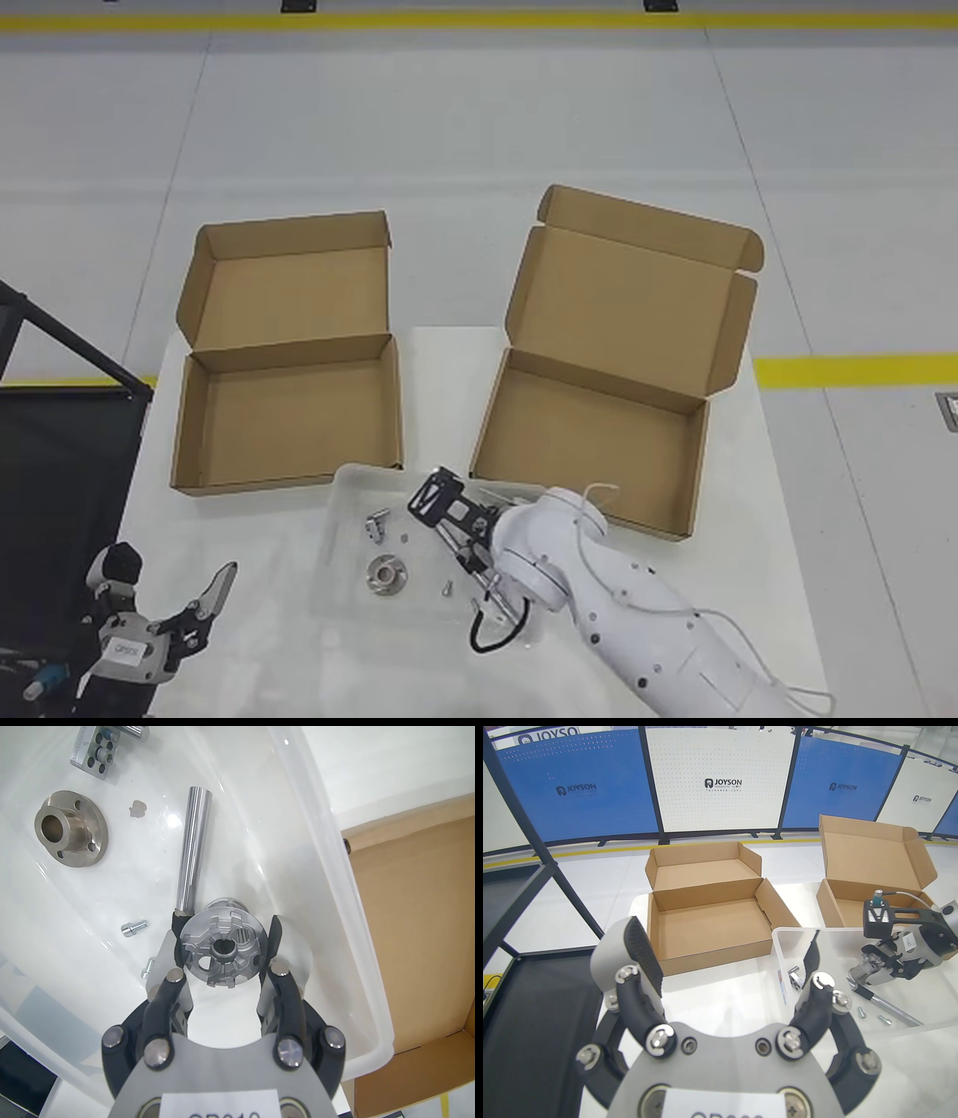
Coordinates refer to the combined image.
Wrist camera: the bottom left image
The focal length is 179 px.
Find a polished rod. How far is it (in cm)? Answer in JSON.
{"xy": [192, 848], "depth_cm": 13.8}
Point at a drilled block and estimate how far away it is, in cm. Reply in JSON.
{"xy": [94, 752], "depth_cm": 10.7}
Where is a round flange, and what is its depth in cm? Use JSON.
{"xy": [70, 834], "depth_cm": 12.4}
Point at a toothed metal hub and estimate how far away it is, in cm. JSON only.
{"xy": [223, 945], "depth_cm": 11.3}
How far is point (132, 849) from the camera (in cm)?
14.8
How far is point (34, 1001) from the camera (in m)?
0.21
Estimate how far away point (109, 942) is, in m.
0.18
